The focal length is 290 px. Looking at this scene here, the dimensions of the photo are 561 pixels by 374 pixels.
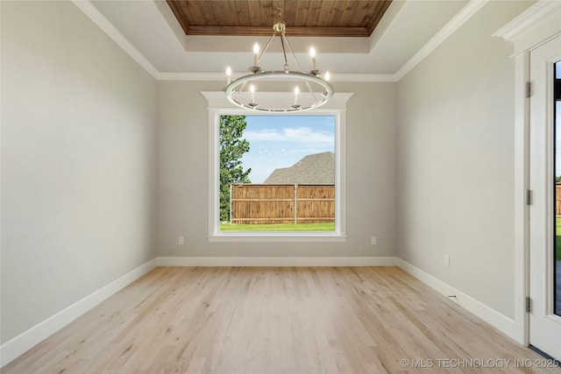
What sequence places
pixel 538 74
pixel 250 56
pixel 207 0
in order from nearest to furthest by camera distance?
1. pixel 538 74
2. pixel 207 0
3. pixel 250 56

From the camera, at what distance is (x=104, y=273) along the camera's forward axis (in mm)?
2887

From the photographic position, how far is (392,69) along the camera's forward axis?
3.93 metres

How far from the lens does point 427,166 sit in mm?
3361

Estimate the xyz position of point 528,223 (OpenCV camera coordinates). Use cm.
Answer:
(174, 26, 205)

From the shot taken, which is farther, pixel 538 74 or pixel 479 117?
pixel 479 117

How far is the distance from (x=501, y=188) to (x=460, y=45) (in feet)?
4.70

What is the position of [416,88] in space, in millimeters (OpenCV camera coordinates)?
(1675, -1206, 3574)

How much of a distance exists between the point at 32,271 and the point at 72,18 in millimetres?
2020

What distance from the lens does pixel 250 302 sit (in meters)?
2.80

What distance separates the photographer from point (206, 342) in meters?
2.07

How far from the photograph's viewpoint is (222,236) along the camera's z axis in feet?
13.5

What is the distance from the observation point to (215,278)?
3537 mm

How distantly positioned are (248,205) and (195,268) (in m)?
1.18

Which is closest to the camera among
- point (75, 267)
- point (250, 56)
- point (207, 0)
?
point (75, 267)

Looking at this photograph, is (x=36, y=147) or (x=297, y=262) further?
(x=297, y=262)

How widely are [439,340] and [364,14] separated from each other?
3.20 meters

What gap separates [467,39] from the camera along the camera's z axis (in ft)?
8.66

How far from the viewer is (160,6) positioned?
2701 millimetres

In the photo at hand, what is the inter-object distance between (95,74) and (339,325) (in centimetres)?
313

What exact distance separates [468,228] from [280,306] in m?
1.87

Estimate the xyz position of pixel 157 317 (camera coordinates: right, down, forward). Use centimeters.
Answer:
(-106, 112, 250)

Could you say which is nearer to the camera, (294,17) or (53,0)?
(53,0)
